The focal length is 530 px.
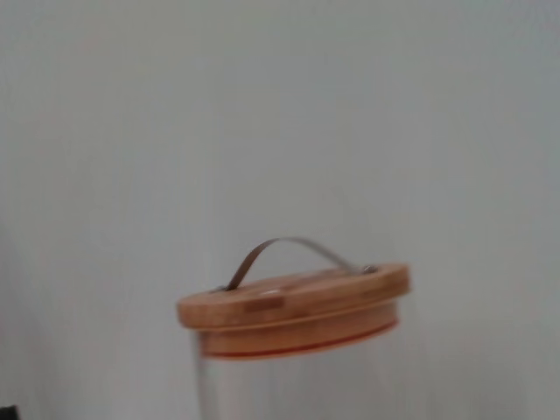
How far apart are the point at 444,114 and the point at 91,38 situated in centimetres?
42.5

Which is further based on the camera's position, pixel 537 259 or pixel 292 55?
pixel 292 55

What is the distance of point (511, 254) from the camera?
401 mm

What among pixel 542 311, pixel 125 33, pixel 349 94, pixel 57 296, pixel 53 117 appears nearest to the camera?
pixel 542 311

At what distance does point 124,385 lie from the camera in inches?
30.20

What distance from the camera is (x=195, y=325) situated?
292 millimetres

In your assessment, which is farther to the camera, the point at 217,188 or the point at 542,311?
the point at 217,188

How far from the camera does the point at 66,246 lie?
0.776 meters

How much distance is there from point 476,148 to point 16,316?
2.546 feet

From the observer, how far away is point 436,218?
1.393 feet

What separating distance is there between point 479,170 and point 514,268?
78mm

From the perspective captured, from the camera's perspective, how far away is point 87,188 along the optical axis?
0.731m

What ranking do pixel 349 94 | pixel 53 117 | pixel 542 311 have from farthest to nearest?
pixel 53 117
pixel 349 94
pixel 542 311

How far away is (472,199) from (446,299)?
0.265 feet

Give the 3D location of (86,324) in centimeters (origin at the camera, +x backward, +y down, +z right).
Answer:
(-78.6, 16.6, -29.4)

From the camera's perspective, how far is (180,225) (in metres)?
0.660

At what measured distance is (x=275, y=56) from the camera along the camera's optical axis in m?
0.490

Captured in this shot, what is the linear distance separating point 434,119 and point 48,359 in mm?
714

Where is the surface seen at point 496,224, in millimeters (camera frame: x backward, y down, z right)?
(-406, 10, 160)

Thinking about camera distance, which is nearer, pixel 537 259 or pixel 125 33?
pixel 537 259

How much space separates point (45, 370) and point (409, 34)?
0.750m

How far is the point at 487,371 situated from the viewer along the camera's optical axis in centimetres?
40.6

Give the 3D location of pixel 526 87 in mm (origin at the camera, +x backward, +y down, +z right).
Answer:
(-398, -92, 179)
